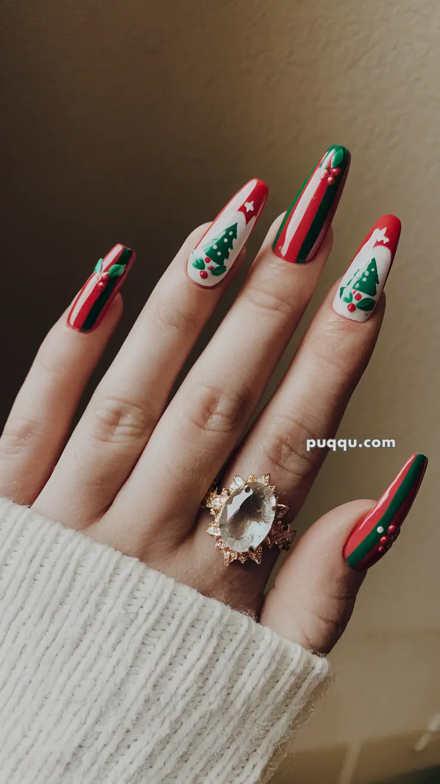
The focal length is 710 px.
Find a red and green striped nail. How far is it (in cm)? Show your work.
Position in the image: (385, 517)
Endpoints: (352, 568), (424, 455)
Size in the image = √((424 − 352)² + (568 − 455)²) = 134 px
Real size ≈ 3.2 cm
Distance = focal length × real size / size in the image = 710 × 3.2 / 134 = 17.0 cm
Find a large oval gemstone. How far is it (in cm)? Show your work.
Position in the image: (247, 517)
Endpoints: (232, 549), (262, 484)
Size in the image = √((262 − 232)² + (549 − 484)²) = 72 px
Real size ≈ 1.7 cm
Distance = focal length × real size / size in the image = 710 × 1.7 / 72 = 16.8 cm
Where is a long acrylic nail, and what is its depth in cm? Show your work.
Position in the image: (314, 208)
Endpoints: (287, 260), (344, 147)
Size in the image = √((344 − 287)² + (260 − 147)²) = 127 px
Real size ≈ 3.0 cm
Distance = focal length × real size / size in the image = 710 × 3.0 / 127 = 16.8 cm
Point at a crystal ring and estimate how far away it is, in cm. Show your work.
Position in the image: (247, 519)
Endpoints: (231, 484), (260, 562)
Size in the image = √((260 − 231)² + (562 − 484)²) = 83 px
Real size ≈ 2.0 cm
Distance = focal length × real size / size in the image = 710 × 2.0 / 83 = 17.1 cm
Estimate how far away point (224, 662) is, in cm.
15.5
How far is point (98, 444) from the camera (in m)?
0.18
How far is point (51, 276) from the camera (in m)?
0.23
